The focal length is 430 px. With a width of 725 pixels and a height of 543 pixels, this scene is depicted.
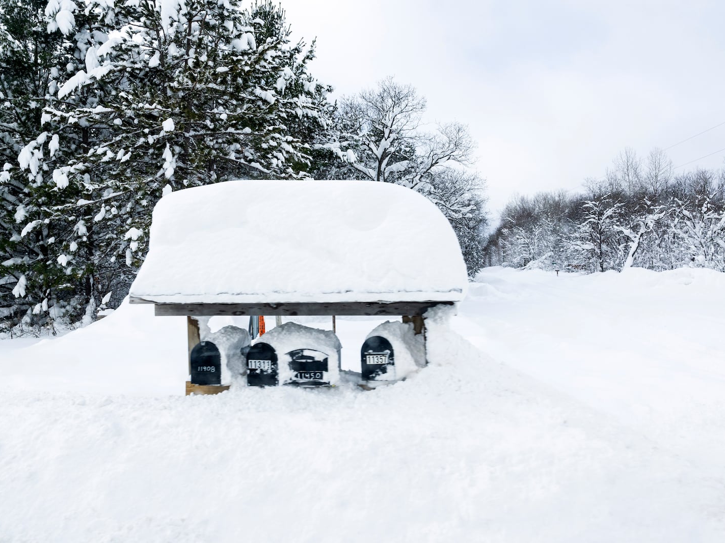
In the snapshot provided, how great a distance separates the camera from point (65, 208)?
1205 centimetres

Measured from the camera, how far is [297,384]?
16.0 ft

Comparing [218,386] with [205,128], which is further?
[205,128]

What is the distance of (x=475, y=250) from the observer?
1096 inches

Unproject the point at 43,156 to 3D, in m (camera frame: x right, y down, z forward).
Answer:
(-9.15, -3.28, 12.44)

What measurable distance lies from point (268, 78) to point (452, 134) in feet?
29.0

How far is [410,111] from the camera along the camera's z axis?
64.6 feet

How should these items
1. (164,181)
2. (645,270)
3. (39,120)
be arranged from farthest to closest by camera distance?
(645,270) > (39,120) > (164,181)

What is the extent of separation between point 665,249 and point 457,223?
60.9 feet

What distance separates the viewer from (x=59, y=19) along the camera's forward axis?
1217 centimetres

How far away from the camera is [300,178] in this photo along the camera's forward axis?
13.5 meters

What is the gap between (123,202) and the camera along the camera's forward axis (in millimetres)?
12619

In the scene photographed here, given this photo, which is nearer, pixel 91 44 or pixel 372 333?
pixel 372 333

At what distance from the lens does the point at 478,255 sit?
28.4m

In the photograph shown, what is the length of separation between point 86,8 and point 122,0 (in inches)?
76.3

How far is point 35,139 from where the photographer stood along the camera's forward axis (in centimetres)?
1327

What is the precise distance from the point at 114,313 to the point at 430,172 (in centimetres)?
1566

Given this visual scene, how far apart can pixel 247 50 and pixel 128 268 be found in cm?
779

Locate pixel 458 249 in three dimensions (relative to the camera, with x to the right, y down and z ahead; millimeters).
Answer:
(1100, -248, 4849)

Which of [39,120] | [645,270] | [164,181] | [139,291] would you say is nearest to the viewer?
[139,291]

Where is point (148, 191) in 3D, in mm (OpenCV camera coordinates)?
(-5626, -2115, 11358)

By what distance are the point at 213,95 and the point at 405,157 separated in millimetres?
12060
